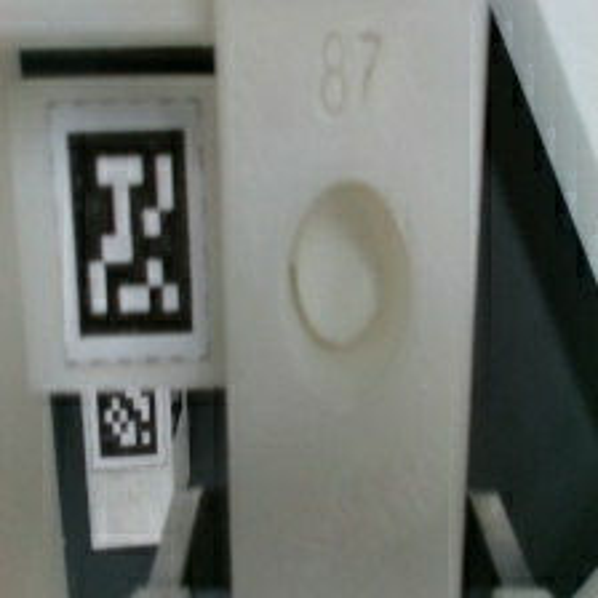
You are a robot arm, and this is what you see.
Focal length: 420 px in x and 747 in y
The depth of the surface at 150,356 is 8 cm.
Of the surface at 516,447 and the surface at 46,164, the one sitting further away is the surface at 516,447.
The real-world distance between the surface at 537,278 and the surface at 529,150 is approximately 3 cm.
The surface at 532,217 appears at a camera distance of 18 cm.
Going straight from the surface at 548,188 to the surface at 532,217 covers 1 cm.
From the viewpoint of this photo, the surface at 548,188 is 18 cm away.
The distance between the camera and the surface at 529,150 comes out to 17 cm.
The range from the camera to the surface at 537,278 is 18 cm.
